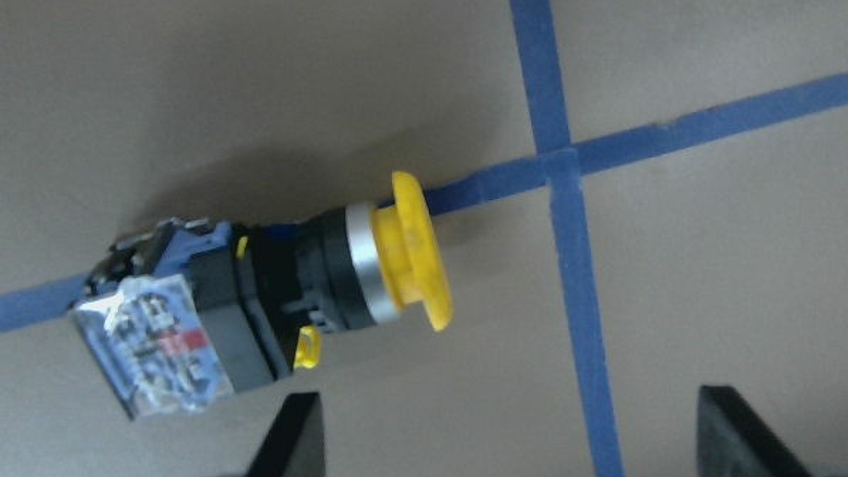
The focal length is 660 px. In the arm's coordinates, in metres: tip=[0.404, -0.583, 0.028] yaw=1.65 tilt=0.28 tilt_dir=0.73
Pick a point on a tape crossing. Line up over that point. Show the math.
Tape crossing: pixel (560, 169)
Going straight down, the gripper lands at: (477, 331)
Offset right in the image ≈ 0.024 m
Offset up in the image ≈ 0.049 m
Image right, in the arm's axes = (cos(yaw), sin(yaw)) = (cos(1.65), sin(1.65)) = (-0.079, 0.997)
Image up, in the arm's axes = (-sin(yaw), cos(yaw)) = (-0.997, -0.079)
Move = offset right × image right + offset up × image up = 0.024 × (-0.079, 0.997) + 0.049 × (-0.997, -0.079) = (-0.051, 0.020) m
Goal = tip + move = (0.404, -0.583) + (-0.051, 0.020) = (0.353, -0.563) m
Length of the move = √((-0.051)² + 0.020²) = 0.055 m
Lined up before moving (within 0.02 m)? 0.055 ≥ 0.02, so no
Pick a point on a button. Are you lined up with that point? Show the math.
Button: pixel (284, 283)
Going straight down, the gripper lands at: (477, 331)
Offset right in the image ≈ -0.049 m
Offset up in the image ≈ 0.036 m
Image right, in the arm's axes = (cos(yaw), sin(yaw)) = (cos(1.65), sin(1.65)) = (-0.079, 0.997)
Image up, in the arm's axes = (-sin(yaw), cos(yaw)) = (-0.997, -0.079)
Move = offset right × image right + offset up × image up = -0.049 × (-0.079, 0.997) + 0.036 × (-0.997, -0.079) = (-0.032, -0.052) m
Goal = tip + move = (0.404, -0.583) + (-0.032, -0.052) = (0.372, -0.635) m
Length of the move = √((-0.032)² + (-0.052)²) = 0.061 m
Lined up (within 0.02 m)? 0.061 ≥ 0.02, so no
